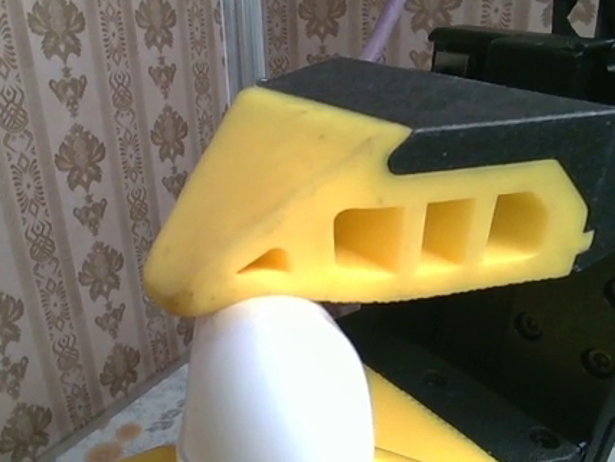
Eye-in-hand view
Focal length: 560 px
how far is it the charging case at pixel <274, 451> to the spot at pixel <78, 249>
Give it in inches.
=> approx. 24.1 in
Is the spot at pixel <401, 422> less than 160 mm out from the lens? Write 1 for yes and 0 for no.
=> 1
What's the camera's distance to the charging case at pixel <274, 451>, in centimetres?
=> approx. 5.2 cm
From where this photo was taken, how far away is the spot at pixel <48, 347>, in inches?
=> approx. 23.1 in
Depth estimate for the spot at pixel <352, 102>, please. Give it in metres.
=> approx. 0.078 m
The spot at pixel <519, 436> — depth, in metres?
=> approx. 0.121 m
